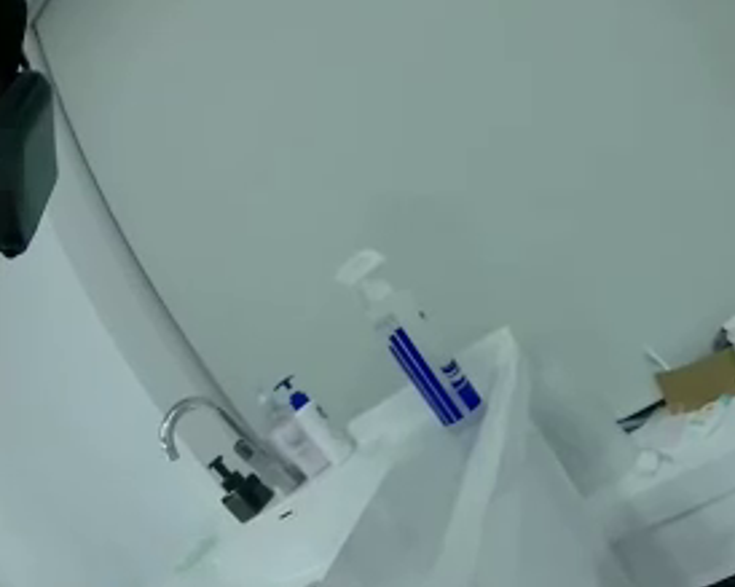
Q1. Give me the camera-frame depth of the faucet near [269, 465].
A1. 28.6 in

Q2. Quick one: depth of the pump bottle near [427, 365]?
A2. 18.0 in

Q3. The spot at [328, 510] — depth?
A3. 25.0 in

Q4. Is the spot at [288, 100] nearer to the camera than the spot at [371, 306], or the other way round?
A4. the spot at [371, 306]

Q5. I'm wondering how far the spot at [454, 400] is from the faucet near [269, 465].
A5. 17.2 in

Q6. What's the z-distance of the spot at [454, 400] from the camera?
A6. 17.8 in

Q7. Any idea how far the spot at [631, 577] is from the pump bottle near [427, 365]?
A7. 27.2 in

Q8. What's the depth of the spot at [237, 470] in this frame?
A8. 31.7 in

